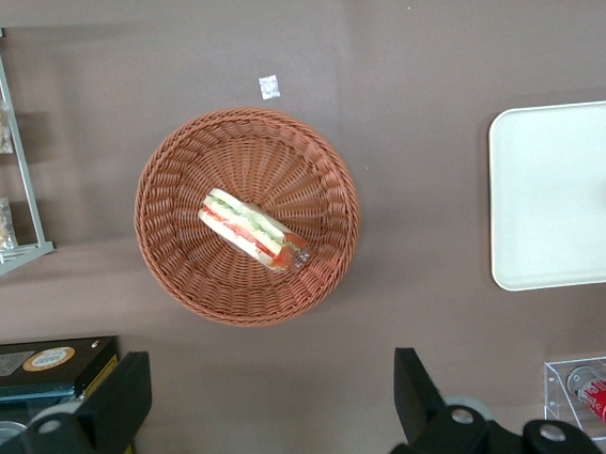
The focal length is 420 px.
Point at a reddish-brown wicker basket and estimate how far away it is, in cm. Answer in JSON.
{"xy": [173, 172], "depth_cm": 56.2}
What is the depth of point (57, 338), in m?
0.629
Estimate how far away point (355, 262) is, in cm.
61.2
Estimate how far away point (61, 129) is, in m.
0.580
